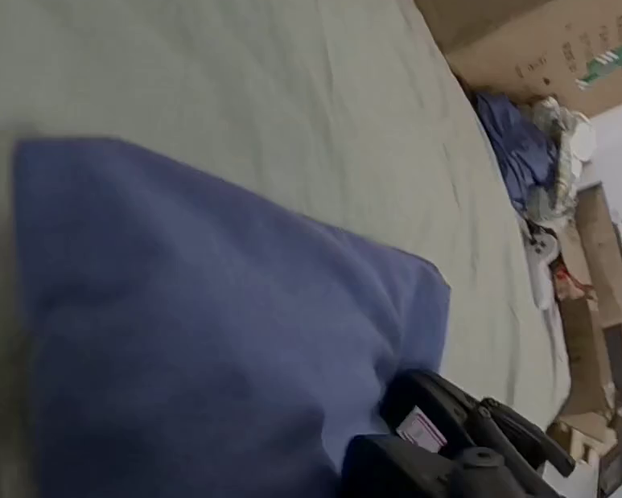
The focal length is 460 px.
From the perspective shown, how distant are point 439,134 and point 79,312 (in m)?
0.445

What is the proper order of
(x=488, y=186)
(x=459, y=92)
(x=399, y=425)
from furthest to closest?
(x=459, y=92) > (x=488, y=186) > (x=399, y=425)

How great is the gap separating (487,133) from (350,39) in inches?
19.49

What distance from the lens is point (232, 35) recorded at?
0.219m

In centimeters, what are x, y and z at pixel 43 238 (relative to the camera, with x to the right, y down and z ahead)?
(-7.0, -0.3, 10.6)

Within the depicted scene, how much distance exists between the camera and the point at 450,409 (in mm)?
197

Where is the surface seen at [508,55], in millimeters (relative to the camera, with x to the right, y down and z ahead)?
(368, -325, 736)

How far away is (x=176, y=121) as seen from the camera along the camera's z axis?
0.168 m

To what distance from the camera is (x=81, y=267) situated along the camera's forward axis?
110mm

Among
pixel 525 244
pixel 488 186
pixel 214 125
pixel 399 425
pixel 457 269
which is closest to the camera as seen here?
pixel 214 125

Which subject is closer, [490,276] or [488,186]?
[490,276]

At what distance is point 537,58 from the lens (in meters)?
0.748

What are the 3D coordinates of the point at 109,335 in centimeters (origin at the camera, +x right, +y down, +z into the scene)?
(-5.1, 2.3, 10.8)

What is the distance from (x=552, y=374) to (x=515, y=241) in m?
0.256

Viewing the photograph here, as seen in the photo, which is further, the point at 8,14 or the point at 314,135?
the point at 314,135

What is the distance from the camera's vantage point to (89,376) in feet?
0.338

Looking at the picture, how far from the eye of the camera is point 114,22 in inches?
6.13

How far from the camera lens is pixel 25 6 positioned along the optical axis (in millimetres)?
123

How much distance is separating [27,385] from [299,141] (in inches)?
7.06

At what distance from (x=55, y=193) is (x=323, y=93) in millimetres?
205

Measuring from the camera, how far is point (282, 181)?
0.212m

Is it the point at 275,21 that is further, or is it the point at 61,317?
the point at 275,21

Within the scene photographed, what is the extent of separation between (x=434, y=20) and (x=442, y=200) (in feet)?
1.589
